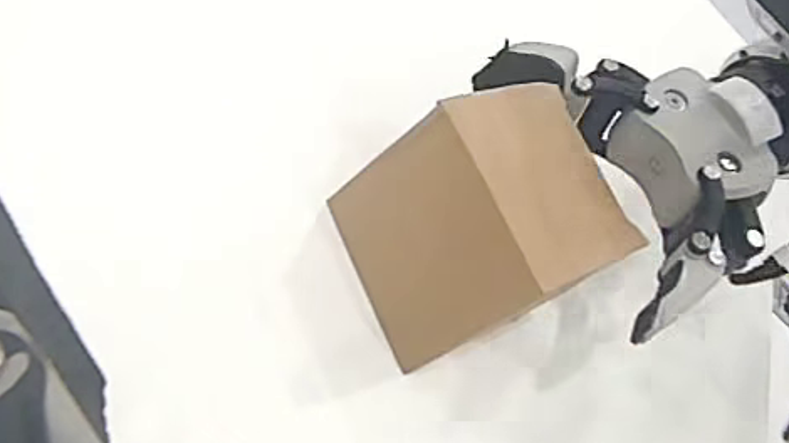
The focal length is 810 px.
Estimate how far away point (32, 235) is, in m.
0.256
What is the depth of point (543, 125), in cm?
31.9
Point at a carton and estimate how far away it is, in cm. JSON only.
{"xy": [492, 232], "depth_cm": 28.6}
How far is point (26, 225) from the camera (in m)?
0.256
